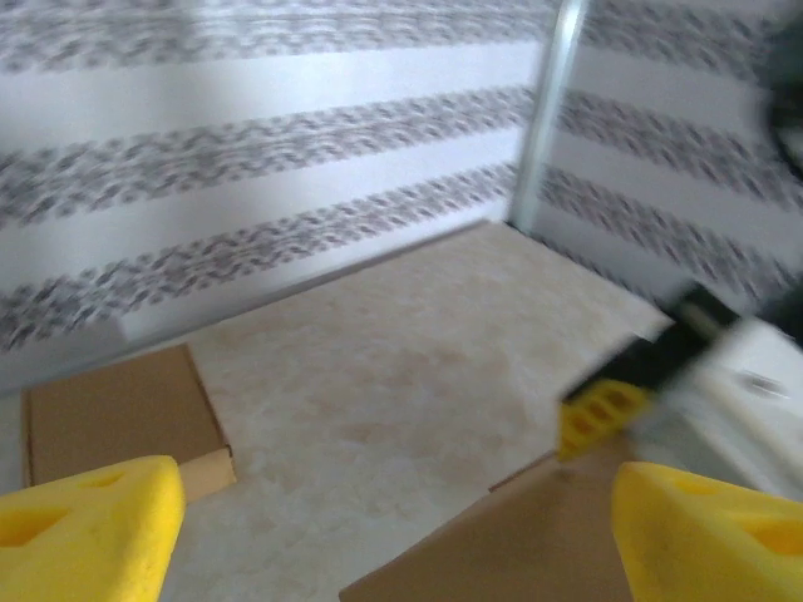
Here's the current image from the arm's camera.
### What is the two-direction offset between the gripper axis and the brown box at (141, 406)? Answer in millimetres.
Go 237 millimetres to the left and 213 millimetres down.

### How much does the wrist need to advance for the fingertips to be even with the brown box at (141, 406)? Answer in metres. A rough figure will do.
About 0.30 metres, forward only.

